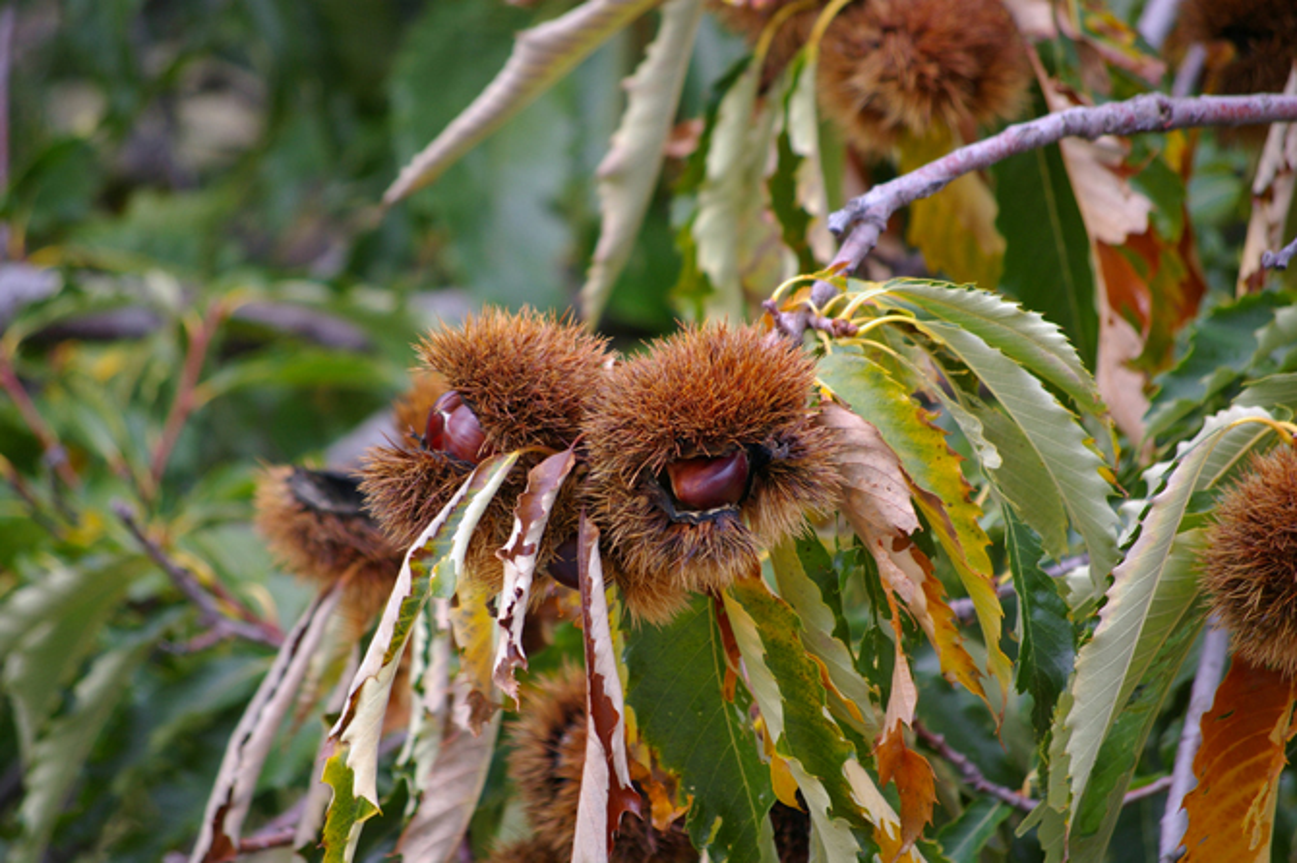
spatial distance the yellow leaf @ (891, 536) to the cluster of chestnut burrs @ (630, 438) = 2.9 in
spatial distance the shiny brown chestnut @ (709, 480) to the green leaf @ (1145, 595) = 4.7 in
spatial distance the spot at (295, 525) to the spot at (1036, 649) = 11.5 in
spatial distance the spot at (721, 380) to the spot at (1048, 622) = 4.5 in
